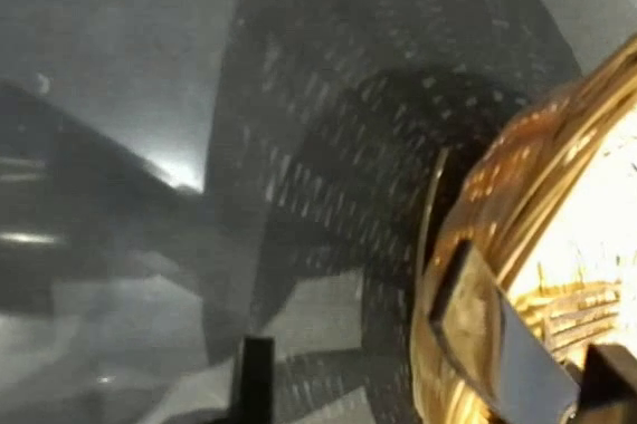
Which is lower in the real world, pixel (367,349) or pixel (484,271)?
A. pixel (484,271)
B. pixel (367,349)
B.

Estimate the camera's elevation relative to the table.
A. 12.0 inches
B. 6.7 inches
B.

